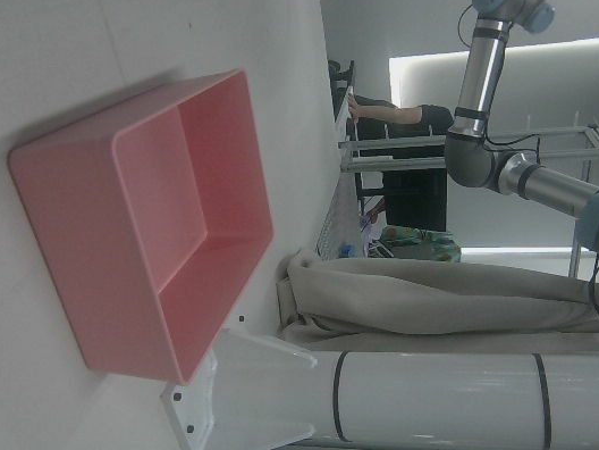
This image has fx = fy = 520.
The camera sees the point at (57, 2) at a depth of 19.2 inches.
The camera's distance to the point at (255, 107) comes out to 40.0 inches.
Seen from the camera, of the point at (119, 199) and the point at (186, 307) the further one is the point at (186, 307).
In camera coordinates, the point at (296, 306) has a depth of 43.2 inches.
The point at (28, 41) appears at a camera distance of 17.8 inches.
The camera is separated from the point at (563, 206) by 47.2 inches.
